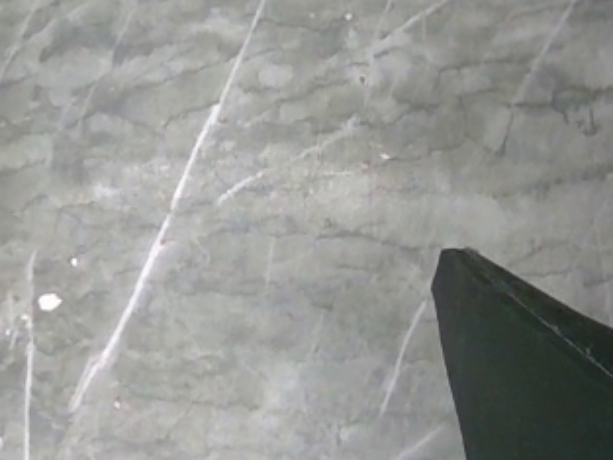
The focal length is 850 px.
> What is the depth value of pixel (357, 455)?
22.5cm
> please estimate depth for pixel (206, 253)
24.0cm
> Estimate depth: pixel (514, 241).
21.3cm
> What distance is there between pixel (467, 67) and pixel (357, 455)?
10.3cm
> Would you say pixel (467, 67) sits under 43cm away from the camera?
yes
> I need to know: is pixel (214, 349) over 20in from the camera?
no
